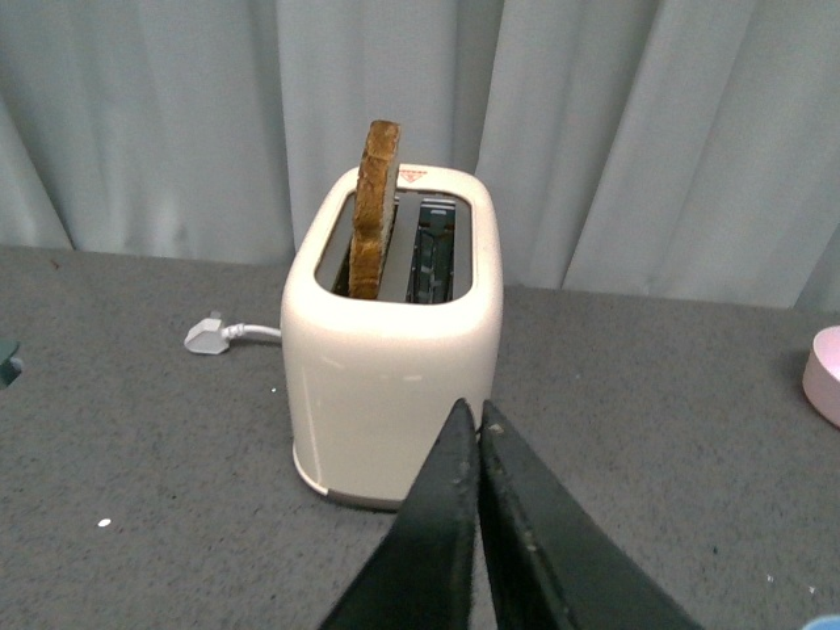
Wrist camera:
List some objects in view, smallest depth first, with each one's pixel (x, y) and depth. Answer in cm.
- brown bread slice: [373, 217]; 25.9 cm
- cream toaster: [372, 385]; 28.4 cm
- pink cup: [822, 373]; 44.8 cm
- white power plug: [209, 336]; 47.1 cm
- gray curtain: [677, 148]; 47.7 cm

